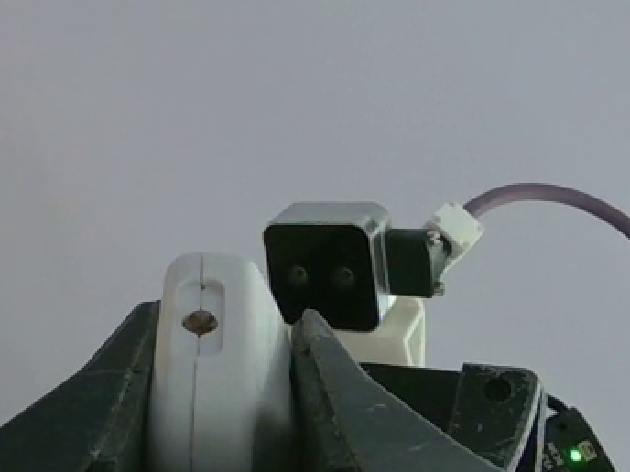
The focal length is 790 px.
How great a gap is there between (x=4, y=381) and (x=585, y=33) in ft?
2.168

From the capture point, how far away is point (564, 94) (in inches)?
31.71

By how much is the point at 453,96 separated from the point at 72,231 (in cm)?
39.3

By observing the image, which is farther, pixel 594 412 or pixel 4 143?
pixel 594 412

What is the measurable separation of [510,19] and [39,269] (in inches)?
20.47

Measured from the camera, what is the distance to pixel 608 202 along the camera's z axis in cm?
81.2

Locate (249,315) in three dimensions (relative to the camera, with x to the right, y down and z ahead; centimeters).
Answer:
(-1.0, 1.1, 11.5)

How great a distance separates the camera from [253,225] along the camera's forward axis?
765mm

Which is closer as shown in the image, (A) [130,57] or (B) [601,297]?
(A) [130,57]

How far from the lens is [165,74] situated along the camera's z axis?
753mm

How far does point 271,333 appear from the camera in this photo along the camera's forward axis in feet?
0.387

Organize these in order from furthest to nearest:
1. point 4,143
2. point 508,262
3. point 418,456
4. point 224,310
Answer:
point 508,262
point 4,143
point 224,310
point 418,456

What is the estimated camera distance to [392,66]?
2.567ft

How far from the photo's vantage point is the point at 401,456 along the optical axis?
0.085 metres

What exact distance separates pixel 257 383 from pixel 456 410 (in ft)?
0.459

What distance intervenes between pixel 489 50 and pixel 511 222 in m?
0.170

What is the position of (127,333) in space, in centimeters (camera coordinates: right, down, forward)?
(-3.0, 1.5, 12.3)

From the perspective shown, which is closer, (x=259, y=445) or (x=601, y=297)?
(x=259, y=445)

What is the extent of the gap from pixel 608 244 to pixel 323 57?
1.101 ft

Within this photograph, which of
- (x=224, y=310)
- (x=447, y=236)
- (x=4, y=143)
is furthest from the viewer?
(x=4, y=143)

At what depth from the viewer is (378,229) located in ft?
0.914

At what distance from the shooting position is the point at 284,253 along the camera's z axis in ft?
0.941

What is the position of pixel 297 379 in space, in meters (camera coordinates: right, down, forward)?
(-0.003, 0.021, 0.117)
